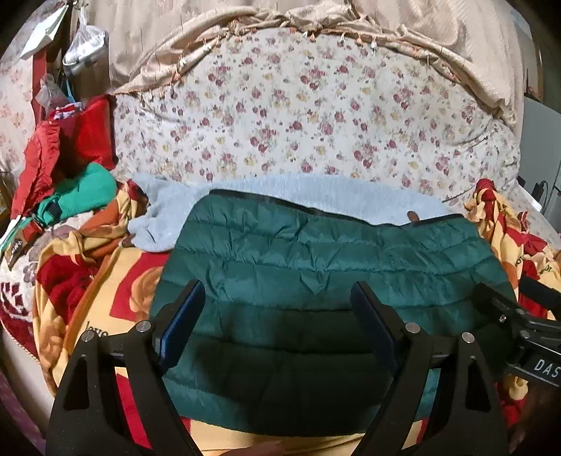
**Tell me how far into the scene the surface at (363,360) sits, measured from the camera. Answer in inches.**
Approximately 5.3 in

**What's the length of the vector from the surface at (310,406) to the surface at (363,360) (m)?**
Approximately 0.053 m

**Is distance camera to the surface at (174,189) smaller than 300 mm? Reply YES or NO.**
NO

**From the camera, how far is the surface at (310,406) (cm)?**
Approximately 11.4 cm

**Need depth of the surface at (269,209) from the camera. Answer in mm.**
Approximately 248 mm

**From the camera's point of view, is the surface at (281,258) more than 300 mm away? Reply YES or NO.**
NO

